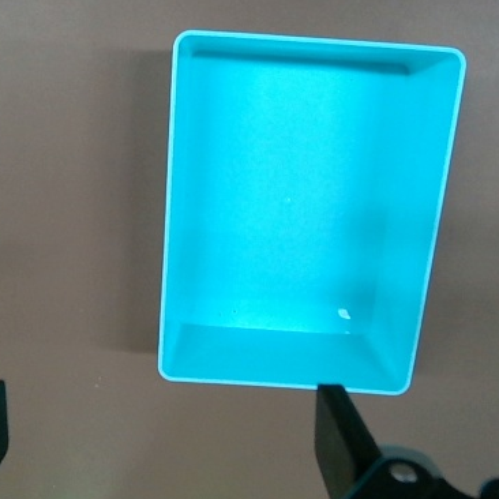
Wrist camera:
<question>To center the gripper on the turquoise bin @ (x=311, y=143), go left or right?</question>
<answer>right</answer>
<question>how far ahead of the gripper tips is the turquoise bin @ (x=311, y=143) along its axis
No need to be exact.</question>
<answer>40 cm</answer>
